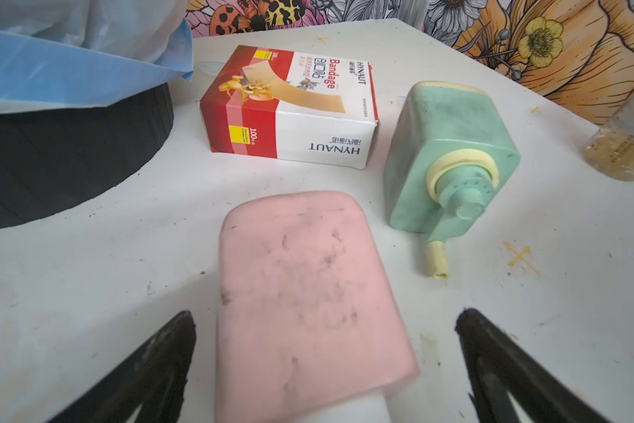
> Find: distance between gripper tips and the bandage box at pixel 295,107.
5.9 inches
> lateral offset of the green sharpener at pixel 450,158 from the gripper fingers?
Right: 2.4 inches
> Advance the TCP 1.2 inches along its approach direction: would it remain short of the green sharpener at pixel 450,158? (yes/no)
Yes
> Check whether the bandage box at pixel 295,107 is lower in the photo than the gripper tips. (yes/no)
No
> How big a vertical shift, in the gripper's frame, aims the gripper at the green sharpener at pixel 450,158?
Up: 1.3 inches
